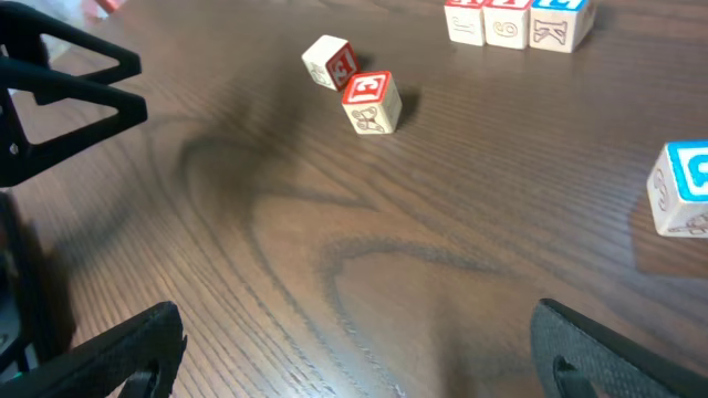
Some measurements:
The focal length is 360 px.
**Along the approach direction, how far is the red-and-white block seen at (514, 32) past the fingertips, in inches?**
Something like 7.8 in.

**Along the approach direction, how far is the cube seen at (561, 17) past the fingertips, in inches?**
Something like 6.9 in.

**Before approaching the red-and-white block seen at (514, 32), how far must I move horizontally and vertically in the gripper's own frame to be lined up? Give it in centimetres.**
Move the gripper 11.1 cm to the right and 7.2 cm up.

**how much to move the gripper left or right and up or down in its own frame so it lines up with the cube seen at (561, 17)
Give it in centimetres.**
To line the gripper up with the cube seen at (561, 17) in its own frame, it should move 12.8 cm to the right and 8.1 cm up.

